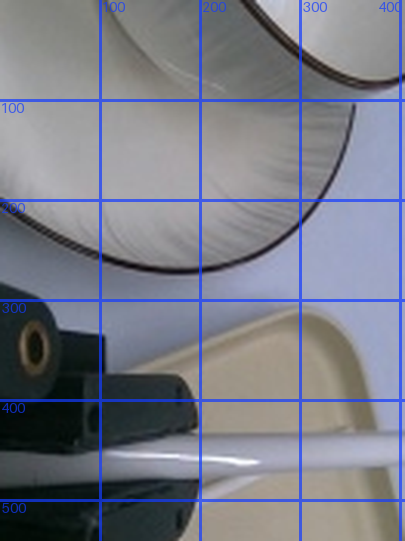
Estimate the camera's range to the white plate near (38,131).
19.4 centimeters.
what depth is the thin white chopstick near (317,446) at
11.5 centimeters.
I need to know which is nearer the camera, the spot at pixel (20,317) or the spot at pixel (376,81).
The spot at pixel (20,317).
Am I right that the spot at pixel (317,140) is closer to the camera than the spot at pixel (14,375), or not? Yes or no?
No.
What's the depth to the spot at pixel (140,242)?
19.3 centimeters.
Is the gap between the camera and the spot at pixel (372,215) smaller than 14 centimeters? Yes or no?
No.
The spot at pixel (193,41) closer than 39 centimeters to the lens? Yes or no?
Yes.
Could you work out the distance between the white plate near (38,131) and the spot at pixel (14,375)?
14.0 centimeters.
